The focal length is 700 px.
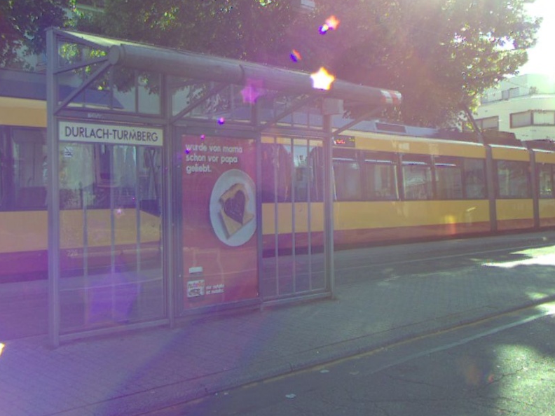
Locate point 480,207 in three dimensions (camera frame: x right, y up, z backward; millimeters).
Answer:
(5987, 36, -22710)

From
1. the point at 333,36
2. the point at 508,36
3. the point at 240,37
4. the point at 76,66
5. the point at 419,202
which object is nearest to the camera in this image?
the point at 76,66

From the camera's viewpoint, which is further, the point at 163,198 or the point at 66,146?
the point at 163,198

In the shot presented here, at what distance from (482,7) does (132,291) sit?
20852 mm

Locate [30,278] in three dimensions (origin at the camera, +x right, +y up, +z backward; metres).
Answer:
(-4.13, -1.15, -11.21)

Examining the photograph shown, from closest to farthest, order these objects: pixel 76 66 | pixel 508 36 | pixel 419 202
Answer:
pixel 76 66, pixel 419 202, pixel 508 36

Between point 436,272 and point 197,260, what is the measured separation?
5608 mm

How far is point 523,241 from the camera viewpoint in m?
20.6

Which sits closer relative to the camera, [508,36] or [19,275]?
[19,275]

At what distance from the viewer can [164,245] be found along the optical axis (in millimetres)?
6869

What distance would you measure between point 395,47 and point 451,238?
9.25 metres

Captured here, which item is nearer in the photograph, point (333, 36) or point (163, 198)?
point (163, 198)

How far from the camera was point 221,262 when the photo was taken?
744 centimetres

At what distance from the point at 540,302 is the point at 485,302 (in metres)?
1.08

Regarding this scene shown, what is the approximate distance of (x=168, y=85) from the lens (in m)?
6.88

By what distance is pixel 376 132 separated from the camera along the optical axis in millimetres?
18500

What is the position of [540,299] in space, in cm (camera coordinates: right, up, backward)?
(333, -113, -993)

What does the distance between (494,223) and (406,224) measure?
5.23 metres

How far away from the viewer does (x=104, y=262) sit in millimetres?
11797

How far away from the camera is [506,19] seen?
28464 mm

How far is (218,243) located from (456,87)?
24.6 metres

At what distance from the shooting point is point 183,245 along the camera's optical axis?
693 cm

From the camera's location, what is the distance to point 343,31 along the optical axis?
25.3m
